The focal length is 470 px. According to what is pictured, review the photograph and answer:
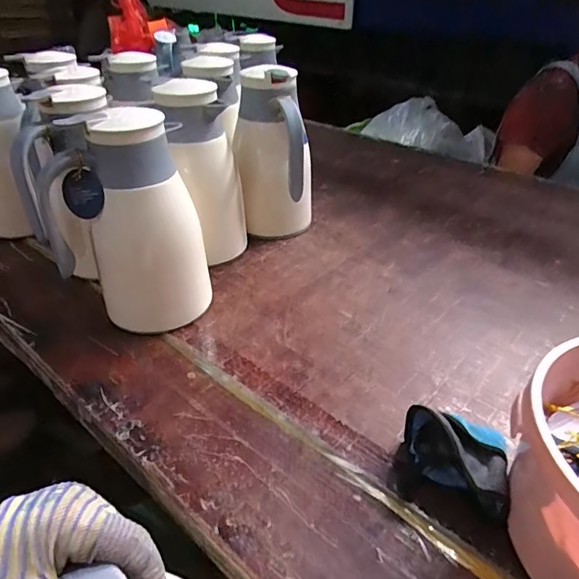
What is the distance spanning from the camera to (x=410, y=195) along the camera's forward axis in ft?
3.088

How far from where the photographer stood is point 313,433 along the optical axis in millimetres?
479

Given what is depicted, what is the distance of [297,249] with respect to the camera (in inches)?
30.13

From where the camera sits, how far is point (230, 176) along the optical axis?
687mm

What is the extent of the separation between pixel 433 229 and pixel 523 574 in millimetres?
560

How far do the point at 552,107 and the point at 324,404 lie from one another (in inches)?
43.07

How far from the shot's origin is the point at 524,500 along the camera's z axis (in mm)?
378

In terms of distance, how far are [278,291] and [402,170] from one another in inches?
20.97

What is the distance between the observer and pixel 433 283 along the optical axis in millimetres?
691

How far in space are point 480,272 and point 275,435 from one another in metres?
0.423

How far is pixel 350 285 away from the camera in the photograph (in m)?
0.686

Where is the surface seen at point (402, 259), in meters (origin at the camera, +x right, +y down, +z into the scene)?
(0.176, -0.047, 0.740)

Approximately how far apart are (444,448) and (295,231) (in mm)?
470

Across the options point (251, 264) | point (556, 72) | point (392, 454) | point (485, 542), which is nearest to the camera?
point (485, 542)

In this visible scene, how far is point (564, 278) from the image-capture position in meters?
0.707

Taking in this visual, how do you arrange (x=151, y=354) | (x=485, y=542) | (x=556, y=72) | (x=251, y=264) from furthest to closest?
(x=556, y=72)
(x=251, y=264)
(x=151, y=354)
(x=485, y=542)

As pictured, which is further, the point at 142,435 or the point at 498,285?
the point at 498,285

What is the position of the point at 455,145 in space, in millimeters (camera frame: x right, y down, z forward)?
(623, -539, 1773)

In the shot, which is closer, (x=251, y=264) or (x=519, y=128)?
(x=251, y=264)

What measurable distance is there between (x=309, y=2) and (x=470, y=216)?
1.827 m

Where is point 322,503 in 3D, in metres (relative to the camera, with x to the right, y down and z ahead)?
(0.030, 0.190, 0.419)

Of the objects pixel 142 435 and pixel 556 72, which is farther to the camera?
pixel 556 72

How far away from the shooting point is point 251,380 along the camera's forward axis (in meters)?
0.535
